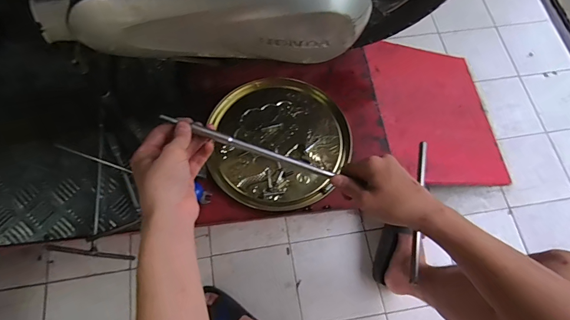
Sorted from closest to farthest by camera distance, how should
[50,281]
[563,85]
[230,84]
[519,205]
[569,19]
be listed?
[230,84]
[50,281]
[519,205]
[563,85]
[569,19]

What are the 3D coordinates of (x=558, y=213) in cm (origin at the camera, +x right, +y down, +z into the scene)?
(72.9, 14.2, 94.5)

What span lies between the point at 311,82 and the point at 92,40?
1.335 feet

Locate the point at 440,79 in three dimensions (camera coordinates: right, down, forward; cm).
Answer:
(45.3, -23.6, 103.5)

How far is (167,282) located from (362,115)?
0.48 meters

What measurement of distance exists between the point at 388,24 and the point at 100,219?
1.959 ft

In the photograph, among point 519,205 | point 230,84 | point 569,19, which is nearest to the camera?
point 230,84

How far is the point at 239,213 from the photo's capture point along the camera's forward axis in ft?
2.00

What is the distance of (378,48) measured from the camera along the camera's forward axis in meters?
0.97

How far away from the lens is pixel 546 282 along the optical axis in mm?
327

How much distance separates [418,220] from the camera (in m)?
0.37

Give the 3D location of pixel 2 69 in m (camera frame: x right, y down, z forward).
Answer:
(-0.540, -0.174, 0.676)

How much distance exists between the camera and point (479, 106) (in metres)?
1.06

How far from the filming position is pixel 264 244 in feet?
2.96

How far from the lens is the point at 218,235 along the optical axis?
0.91 m

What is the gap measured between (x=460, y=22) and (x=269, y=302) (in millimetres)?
1150

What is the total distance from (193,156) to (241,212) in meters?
0.21

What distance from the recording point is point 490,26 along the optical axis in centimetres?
123.6

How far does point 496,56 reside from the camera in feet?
3.76

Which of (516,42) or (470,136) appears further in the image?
(516,42)

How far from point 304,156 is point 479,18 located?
40.20 inches

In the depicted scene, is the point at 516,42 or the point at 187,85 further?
the point at 516,42

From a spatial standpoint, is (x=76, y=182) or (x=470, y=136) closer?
(x=76, y=182)
